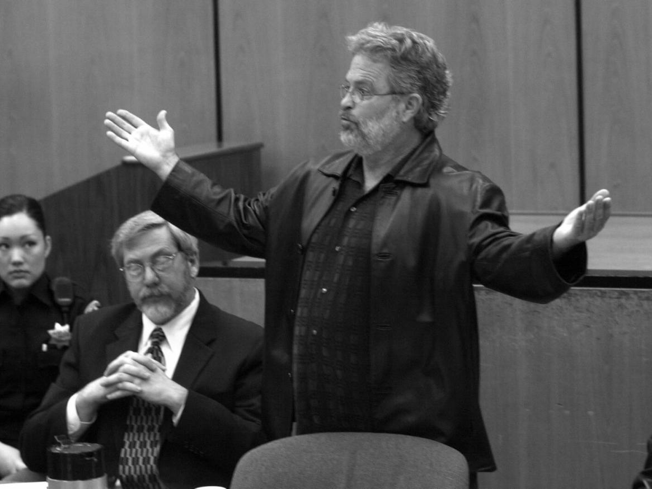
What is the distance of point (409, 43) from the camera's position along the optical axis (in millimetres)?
4543

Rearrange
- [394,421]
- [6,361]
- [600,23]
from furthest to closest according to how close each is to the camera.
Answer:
[600,23] → [6,361] → [394,421]

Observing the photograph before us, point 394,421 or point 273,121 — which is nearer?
point 394,421

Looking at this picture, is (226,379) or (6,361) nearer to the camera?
(226,379)

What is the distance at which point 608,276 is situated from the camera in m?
6.01

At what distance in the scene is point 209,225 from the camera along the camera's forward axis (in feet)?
15.7

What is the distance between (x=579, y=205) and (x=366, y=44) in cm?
471

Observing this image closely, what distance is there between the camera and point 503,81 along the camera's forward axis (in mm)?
9297

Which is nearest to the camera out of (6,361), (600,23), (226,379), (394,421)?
(394,421)

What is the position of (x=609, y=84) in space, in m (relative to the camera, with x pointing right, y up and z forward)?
(1.22, 0.68, 9.06)

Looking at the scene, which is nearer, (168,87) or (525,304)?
(525,304)

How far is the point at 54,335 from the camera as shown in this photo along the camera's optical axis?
678 centimetres

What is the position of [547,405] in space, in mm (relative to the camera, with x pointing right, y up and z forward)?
(650, -475, 6215)

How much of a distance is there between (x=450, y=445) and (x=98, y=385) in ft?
3.65

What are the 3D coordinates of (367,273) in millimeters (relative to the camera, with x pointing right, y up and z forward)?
(86, -60, 4414)

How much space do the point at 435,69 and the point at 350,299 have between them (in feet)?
1.87

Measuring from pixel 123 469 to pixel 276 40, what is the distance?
16.3 ft

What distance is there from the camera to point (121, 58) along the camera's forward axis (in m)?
10.4

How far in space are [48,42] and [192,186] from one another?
595 cm

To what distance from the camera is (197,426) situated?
5074mm

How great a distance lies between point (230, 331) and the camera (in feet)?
18.3

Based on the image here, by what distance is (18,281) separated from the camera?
7077 millimetres

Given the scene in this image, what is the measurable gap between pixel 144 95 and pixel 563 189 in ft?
7.44
